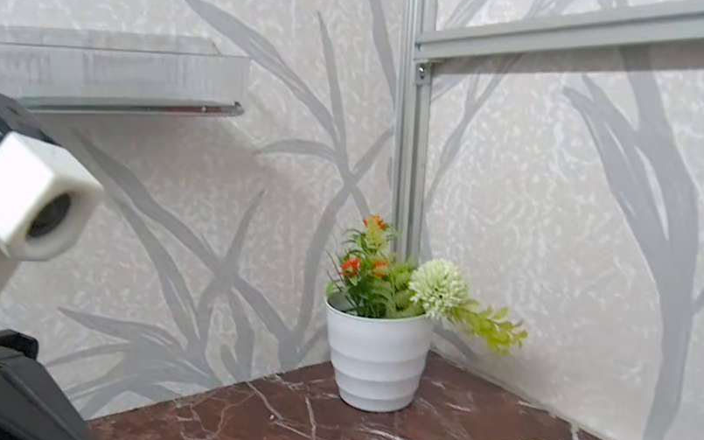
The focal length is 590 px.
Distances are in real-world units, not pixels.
The straight-line distance between the spot at x=554, y=66 and the spot at x=686, y=116 is 15.4 cm.
Measured from the camera, the spot at x=686, y=116 is 63.9 cm away.
A straight line from the spot at x=379, y=330 to the spot at x=427, y=199 would be 31.1 cm long.
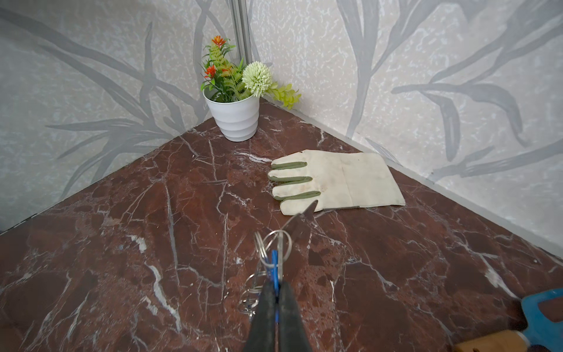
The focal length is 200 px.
The straight-line distance between the spot at x=165, y=297 and the spot at x=320, y=196 is 30.5 cm.
Measured from the camera, the spot at x=407, y=114 is 40.6 cm away.
A straight line from the spot at x=452, y=267 to the spot at x=407, y=114 would be 27.0 cm long.
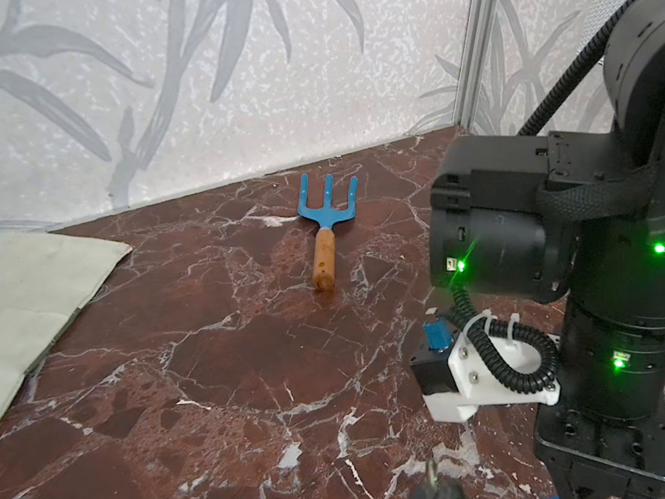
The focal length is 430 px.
The straight-line distance between the spot at x=627, y=88 and the spot at x=489, y=432 is 29.5 cm.
Measured from the camera, the spot at x=489, y=432 is 34.6 cm away.
A straight line from the spot at x=543, y=428 to the spot at x=150, y=209 would be 51.7 cm long.
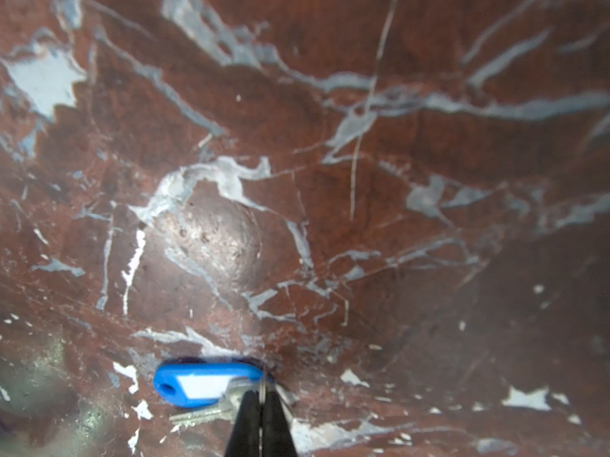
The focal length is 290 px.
The straight-line distance between the spot at x=540, y=5 and the spot at x=219, y=340 is 10.7 cm.
Measured from the camera, the spot at x=540, y=5 is 5.8 cm away.
A straight line from the spot at x=278, y=302 to the spot at x=261, y=64 would be 5.9 cm long.
